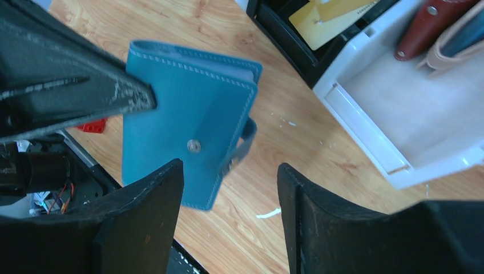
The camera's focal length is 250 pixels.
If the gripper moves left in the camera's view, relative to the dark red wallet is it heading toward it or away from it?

away from it

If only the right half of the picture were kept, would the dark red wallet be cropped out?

no

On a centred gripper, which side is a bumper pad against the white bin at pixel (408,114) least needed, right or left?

left

